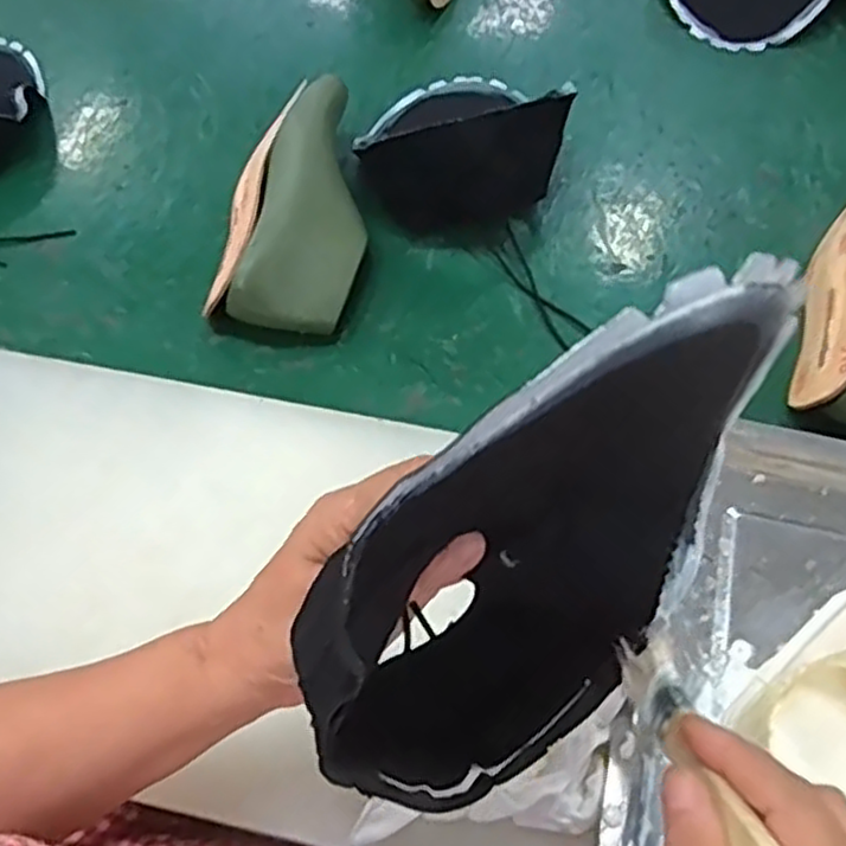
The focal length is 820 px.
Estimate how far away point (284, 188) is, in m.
0.607
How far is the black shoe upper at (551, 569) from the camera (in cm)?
27.3
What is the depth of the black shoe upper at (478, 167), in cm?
68.3
